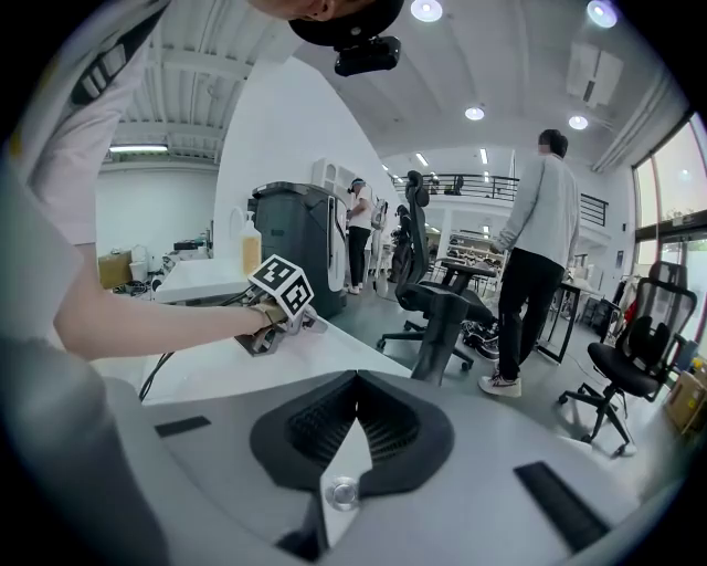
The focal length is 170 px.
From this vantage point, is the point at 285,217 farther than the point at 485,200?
No

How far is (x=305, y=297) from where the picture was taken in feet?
0.917

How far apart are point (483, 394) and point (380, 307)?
1.358 m

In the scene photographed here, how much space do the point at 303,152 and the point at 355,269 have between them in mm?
1833

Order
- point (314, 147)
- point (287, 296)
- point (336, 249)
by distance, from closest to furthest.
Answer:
point (287, 296) → point (336, 249) → point (314, 147)

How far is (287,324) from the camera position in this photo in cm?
27.1

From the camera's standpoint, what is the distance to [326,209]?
110.9 cm

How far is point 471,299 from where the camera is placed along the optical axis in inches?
34.64

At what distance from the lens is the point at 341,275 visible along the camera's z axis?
1.518 metres

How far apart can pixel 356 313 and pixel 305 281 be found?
4.846ft

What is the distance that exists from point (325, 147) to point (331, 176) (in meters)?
0.514

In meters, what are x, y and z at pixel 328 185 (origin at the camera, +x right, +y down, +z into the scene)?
(-0.415, -1.532, 2.246)

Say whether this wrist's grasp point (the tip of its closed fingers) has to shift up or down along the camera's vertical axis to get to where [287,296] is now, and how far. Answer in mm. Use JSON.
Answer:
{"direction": "up", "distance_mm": 40}

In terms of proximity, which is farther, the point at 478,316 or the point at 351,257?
the point at 351,257

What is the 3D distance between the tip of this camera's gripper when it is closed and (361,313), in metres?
1.649

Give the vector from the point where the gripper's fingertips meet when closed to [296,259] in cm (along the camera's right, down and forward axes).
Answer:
(-39.1, -24.4, 96.0)

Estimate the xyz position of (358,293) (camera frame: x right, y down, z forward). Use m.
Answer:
(0.027, 0.076, 2.313)

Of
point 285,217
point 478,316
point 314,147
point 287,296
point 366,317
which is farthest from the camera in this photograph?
point 314,147

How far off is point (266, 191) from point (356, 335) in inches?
48.36

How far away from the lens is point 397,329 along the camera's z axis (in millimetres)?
1493

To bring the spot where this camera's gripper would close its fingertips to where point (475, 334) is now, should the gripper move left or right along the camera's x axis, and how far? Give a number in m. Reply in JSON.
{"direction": "right", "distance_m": 1.062}

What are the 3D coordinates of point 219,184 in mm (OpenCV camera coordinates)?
(-1114, -845, 1002)

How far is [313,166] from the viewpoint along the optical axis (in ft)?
6.905

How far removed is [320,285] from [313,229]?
429 millimetres

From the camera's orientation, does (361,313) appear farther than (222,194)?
Yes

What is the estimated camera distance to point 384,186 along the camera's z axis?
3.490m

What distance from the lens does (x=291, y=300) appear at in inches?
9.92
